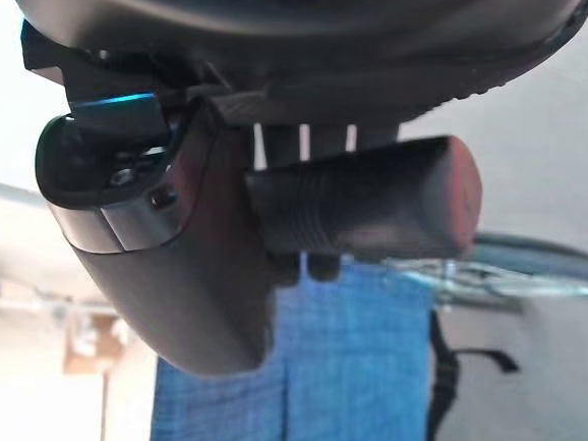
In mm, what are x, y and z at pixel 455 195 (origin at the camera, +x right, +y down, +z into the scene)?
(36, -6, 70)

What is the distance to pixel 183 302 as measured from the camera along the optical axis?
66 mm

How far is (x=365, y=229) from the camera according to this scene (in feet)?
0.235

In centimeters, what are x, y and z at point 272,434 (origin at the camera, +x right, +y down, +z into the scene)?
(-1.3, 12.3, 17.4)

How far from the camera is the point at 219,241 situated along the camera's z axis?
0.213 ft

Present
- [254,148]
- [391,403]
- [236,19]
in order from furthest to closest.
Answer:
[391,403] > [254,148] > [236,19]

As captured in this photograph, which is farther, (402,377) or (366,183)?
(402,377)

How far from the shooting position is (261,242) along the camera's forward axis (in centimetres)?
8.1

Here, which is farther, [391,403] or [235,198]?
[391,403]

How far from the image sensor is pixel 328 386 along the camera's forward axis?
216 mm

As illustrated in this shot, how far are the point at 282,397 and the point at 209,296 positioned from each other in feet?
0.482

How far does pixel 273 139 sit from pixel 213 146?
0.170 feet

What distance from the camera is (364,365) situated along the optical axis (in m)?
0.255

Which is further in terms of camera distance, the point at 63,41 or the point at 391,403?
the point at 391,403

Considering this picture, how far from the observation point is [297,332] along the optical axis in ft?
0.679

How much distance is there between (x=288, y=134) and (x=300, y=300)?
0.137 meters

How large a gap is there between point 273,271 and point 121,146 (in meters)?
0.055

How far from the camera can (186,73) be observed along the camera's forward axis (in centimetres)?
5.4

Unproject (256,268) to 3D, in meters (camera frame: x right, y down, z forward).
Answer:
(-0.010, 0.013, 0.080)

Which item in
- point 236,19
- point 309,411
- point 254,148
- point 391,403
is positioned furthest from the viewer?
point 391,403

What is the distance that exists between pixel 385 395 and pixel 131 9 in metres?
0.308

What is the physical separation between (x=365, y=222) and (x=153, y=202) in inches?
1.77

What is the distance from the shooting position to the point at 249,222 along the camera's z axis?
0.251ft
